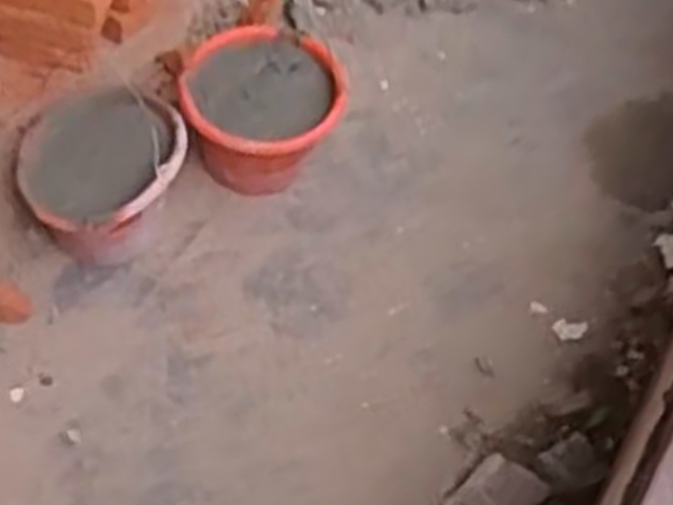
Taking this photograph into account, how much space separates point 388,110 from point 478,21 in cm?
30.8

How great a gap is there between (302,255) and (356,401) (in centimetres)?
27.6

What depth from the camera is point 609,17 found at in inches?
87.71

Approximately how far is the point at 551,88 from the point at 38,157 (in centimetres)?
92.0

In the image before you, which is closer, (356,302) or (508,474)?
(508,474)

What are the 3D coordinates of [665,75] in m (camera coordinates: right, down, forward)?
(0.553, -0.298, 2.172)

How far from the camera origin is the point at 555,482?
1.605m

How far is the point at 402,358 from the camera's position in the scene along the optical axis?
173.1 centimetres

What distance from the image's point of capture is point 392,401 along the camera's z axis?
1680mm

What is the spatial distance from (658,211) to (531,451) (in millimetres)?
546

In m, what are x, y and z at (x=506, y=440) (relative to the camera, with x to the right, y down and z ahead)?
(0.229, 0.259, 1.671)

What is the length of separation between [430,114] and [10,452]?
0.937 meters

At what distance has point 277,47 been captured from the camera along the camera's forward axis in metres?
1.923

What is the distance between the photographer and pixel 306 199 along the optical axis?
1.917 metres

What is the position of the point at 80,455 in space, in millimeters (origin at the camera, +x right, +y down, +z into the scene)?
(-347, 276, 1566)

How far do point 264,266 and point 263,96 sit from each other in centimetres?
26.9

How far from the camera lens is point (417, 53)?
2.164 meters

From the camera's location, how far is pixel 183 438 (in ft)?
5.285

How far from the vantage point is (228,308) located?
1759 mm
